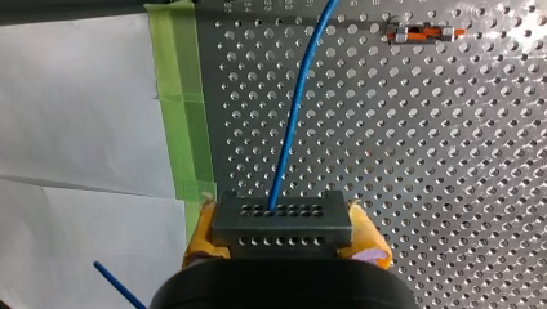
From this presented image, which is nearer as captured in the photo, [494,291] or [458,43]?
[458,43]

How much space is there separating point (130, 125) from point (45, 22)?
138mm

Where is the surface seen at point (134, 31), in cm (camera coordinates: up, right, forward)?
(13.9, -14.5, 40.3)

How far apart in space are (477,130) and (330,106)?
0.144 m

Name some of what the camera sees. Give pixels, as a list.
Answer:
- blue cable (297,108)
- grey connector block (281,216)

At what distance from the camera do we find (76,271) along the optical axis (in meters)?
0.550

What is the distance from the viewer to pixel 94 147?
462 mm

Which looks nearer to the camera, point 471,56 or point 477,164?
point 471,56

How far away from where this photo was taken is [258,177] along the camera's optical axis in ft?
1.424

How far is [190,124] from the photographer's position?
0.427 meters

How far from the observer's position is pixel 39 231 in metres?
0.532

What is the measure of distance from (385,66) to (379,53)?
1.3 centimetres

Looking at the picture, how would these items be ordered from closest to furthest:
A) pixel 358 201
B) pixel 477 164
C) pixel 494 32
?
pixel 494 32
pixel 477 164
pixel 358 201

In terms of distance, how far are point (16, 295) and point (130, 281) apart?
0.220 meters

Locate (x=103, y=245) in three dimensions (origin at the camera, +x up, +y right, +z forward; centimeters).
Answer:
(-10.6, -22.8, 51.8)

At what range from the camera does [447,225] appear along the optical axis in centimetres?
41.8

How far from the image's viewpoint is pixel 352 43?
0.369 m

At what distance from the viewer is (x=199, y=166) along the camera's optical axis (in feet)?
1.454
